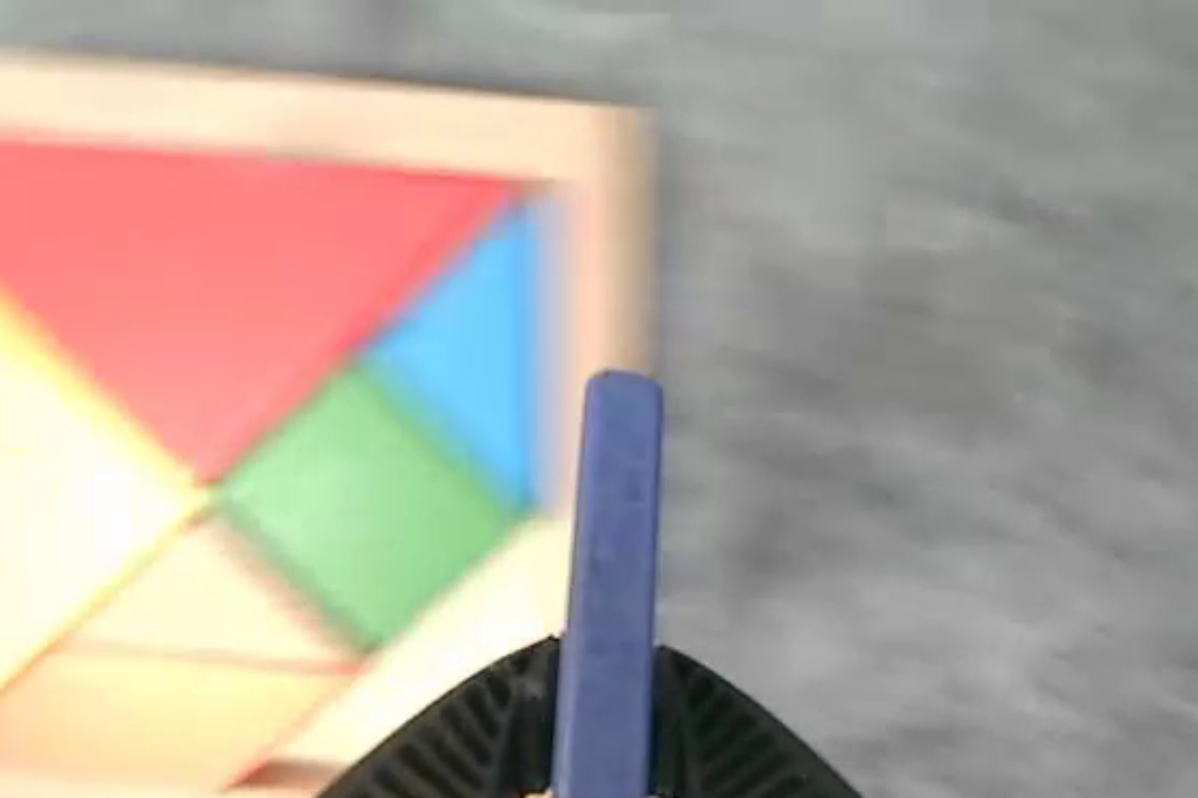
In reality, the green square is 0.034 m wide.
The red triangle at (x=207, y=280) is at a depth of 0.138 m.
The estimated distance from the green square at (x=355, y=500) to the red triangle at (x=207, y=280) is 0.037 m.
